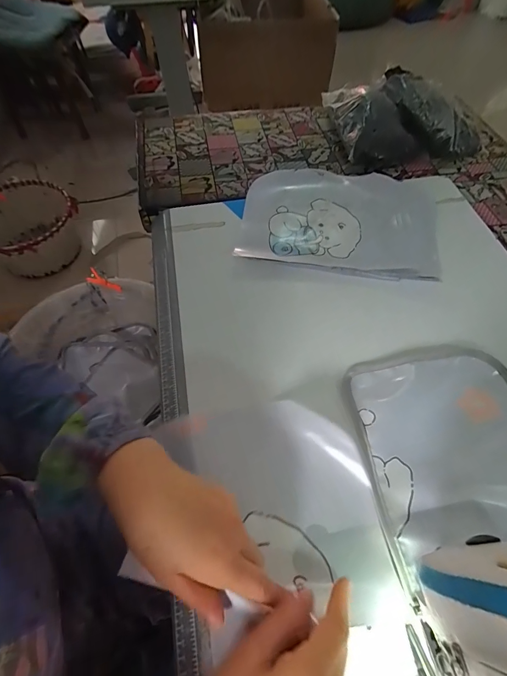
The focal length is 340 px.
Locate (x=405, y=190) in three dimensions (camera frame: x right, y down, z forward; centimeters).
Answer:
(26.2, -25.4, 57.3)

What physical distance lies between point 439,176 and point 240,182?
0.359 metres

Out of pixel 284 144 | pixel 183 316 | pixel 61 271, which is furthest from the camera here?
pixel 61 271

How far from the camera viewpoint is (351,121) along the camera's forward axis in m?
0.622

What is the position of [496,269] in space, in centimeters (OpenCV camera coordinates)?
(35.2, -10.0, 47.7)

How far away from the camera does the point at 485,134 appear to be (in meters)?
0.680

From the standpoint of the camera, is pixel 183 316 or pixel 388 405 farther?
pixel 183 316

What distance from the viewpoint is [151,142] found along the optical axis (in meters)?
0.647

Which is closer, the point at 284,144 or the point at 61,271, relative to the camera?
the point at 284,144

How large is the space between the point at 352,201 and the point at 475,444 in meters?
0.402

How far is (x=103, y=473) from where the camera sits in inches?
10.04

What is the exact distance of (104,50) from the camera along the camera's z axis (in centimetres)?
199.2

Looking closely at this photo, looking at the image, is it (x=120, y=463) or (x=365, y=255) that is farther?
(x=365, y=255)

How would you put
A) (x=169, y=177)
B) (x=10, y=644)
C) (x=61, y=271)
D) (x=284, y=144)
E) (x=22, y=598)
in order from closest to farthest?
(x=10, y=644), (x=22, y=598), (x=169, y=177), (x=284, y=144), (x=61, y=271)

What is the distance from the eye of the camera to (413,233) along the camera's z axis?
0.517 m

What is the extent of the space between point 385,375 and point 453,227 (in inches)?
11.82

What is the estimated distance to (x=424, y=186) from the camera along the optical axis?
577 mm

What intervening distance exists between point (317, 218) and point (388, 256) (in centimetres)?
12.8

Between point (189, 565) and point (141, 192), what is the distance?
21.58 inches

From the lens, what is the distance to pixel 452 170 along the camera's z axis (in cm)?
62.1

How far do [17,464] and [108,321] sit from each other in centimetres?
64.2

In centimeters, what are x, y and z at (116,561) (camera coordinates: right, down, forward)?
(-16.4, 26.8, 41.5)

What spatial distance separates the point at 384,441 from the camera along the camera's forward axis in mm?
354
